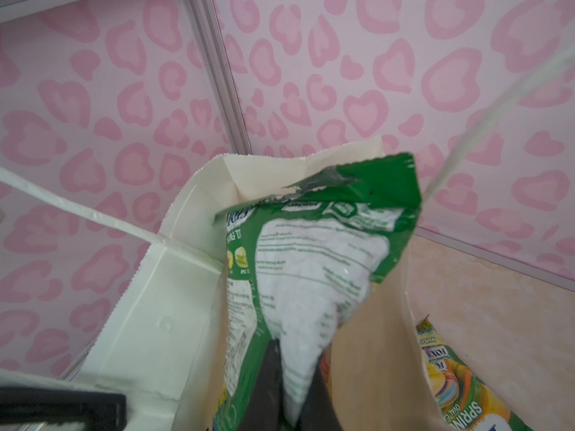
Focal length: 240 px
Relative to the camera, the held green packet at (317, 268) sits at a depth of 0.078 metres.
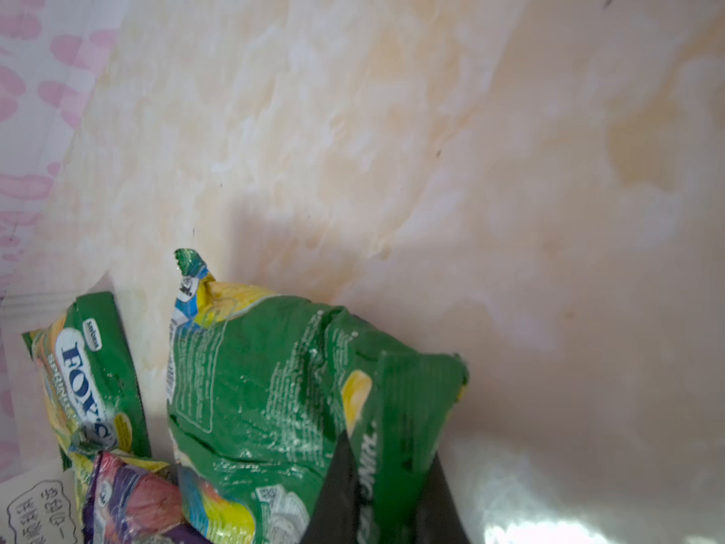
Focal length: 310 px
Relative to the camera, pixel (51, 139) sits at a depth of 0.352 metres.
